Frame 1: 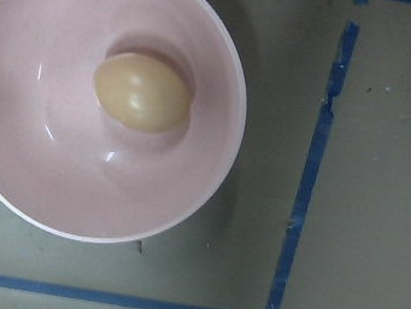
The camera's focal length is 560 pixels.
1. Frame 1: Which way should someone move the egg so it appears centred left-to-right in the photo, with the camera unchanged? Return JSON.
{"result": "right"}
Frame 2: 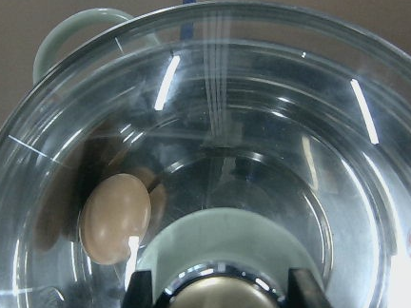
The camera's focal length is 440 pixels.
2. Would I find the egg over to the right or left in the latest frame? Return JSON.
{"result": "left"}
